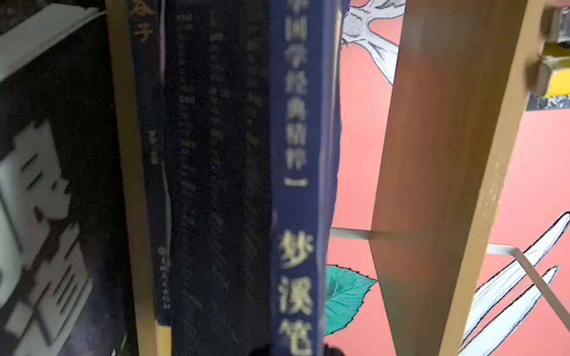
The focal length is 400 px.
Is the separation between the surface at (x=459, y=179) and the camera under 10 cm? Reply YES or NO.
NO
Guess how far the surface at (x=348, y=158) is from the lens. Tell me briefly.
Somewhere near 57.6 cm.
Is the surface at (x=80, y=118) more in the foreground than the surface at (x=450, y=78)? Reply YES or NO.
YES
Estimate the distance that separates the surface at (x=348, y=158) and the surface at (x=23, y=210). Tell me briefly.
They're about 47.6 cm apart.
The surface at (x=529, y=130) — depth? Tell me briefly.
About 55.8 cm from the camera.
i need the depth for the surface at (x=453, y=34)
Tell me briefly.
Approximately 22.6 cm.
